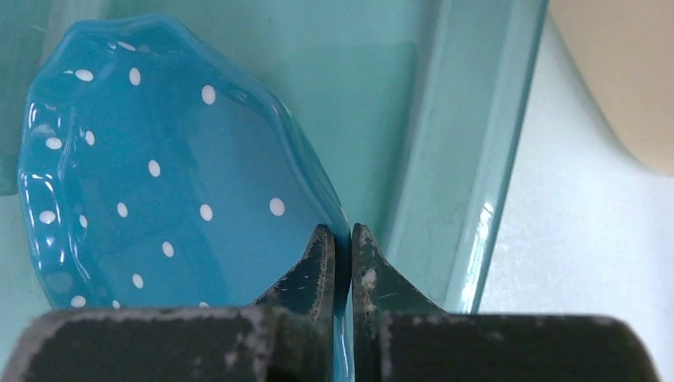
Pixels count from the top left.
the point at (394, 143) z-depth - 9.7 in
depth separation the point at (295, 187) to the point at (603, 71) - 3.2 in
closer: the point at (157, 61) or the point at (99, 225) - the point at (157, 61)
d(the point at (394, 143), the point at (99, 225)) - 6.5 in
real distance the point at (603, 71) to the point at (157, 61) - 9.5 in
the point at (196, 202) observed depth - 7.7 in
